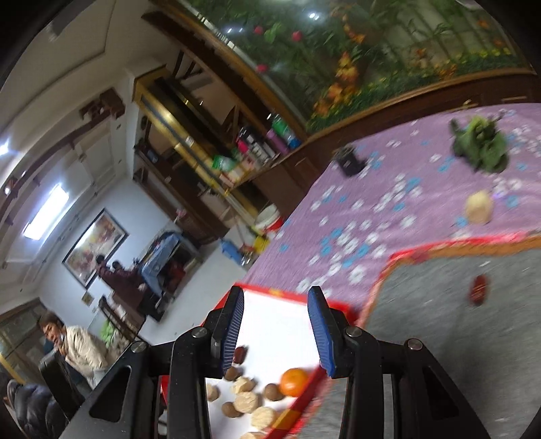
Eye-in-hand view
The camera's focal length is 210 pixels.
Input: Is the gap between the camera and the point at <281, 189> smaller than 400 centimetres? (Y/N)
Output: Y.
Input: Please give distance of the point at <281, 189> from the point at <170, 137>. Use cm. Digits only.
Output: 156.4
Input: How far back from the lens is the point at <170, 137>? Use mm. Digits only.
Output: 2061
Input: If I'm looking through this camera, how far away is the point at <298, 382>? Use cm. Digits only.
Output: 16.8
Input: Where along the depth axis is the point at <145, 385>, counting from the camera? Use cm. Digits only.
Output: 4.9
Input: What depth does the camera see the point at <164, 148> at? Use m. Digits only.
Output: 3.696
